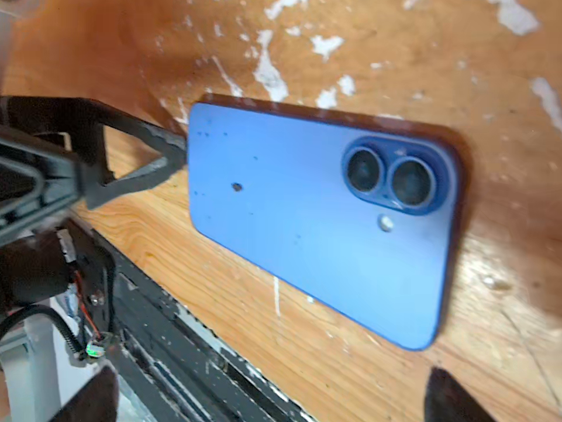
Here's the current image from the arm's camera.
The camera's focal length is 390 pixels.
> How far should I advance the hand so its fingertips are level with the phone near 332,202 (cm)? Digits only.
7.0
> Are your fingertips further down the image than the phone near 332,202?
yes
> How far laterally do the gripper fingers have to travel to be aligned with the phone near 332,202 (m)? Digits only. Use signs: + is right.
0.026
